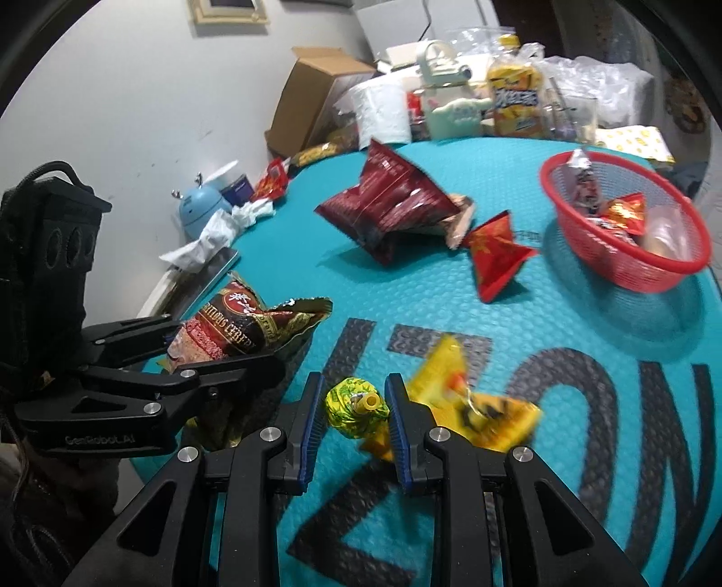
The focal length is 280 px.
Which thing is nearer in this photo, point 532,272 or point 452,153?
point 532,272

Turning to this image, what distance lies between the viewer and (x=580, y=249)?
6.22 inches

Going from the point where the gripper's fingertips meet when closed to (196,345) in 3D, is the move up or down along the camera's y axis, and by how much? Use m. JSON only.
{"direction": "up", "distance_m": 0.019}

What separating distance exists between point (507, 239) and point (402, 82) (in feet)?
1.241

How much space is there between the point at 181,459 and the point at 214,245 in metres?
0.379

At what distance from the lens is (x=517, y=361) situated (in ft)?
0.492

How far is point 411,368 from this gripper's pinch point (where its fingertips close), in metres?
0.058

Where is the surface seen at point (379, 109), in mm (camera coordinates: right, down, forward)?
(39, -324, 368)

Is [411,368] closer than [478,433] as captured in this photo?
No

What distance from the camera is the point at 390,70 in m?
0.509

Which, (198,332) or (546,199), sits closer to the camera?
(198,332)

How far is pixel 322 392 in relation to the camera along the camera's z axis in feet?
0.359

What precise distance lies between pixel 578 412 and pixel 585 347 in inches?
1.81

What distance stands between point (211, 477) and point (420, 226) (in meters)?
0.225

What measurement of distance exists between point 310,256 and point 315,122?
37.3cm

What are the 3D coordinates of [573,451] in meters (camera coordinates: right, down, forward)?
(0.120, 0.078, 0.102)

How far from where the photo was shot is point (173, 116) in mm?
331

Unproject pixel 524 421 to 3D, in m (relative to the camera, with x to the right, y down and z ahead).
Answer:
(0.082, 0.054, 0.109)

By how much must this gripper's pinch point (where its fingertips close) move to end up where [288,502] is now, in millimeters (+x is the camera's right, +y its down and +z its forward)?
(-42, 82, 8)

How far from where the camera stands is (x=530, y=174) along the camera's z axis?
0.848 feet

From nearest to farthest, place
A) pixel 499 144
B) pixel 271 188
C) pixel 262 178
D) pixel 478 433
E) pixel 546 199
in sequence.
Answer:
pixel 478 433, pixel 546 199, pixel 499 144, pixel 271 188, pixel 262 178

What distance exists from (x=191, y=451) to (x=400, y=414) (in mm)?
69

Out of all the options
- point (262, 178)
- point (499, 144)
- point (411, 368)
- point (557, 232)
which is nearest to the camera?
point (411, 368)

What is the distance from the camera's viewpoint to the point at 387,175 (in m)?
0.212

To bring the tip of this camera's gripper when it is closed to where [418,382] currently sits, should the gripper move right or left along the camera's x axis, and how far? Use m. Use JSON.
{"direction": "right", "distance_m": 0.030}

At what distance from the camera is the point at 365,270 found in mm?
251

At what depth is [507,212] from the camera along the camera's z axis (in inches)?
7.56
